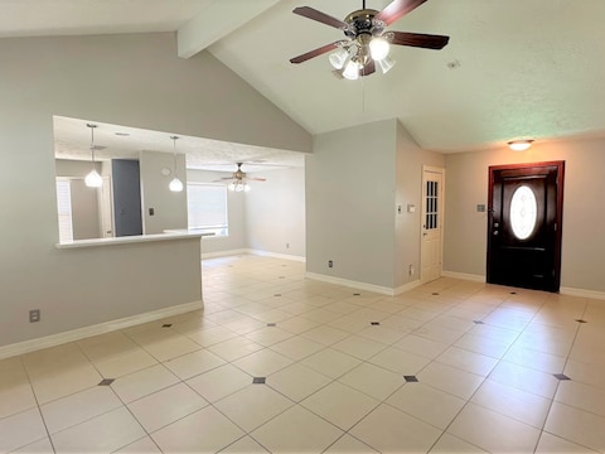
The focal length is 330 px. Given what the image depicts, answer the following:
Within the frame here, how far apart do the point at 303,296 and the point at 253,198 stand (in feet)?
16.7

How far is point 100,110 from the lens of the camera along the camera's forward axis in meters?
3.62

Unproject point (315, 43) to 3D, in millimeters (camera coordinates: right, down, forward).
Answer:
(154, -2175, 3862)

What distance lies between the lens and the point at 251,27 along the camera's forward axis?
3.86 m

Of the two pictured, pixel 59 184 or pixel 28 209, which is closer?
pixel 28 209

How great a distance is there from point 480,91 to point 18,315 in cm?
572

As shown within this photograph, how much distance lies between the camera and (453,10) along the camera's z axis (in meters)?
3.08

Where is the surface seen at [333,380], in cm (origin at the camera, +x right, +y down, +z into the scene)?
(26, 129, 276)

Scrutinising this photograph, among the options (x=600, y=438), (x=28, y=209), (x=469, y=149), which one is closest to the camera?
(x=600, y=438)

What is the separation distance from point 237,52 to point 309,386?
13.7ft

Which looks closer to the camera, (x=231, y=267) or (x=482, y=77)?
(x=482, y=77)

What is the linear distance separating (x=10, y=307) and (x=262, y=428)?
2878 millimetres

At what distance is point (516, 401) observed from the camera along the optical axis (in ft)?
8.07

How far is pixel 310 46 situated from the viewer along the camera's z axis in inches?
154

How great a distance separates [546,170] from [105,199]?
8870 mm

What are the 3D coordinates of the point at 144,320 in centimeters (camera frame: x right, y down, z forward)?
(-201, 119, 412)

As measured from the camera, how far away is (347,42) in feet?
8.05

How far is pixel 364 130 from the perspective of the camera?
541 centimetres

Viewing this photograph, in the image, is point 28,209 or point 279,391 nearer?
point 279,391

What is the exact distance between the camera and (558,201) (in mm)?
5332

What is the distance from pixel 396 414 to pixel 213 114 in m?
4.22

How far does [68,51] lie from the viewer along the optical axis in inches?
134

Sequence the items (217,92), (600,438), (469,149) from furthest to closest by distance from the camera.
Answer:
(469,149), (217,92), (600,438)
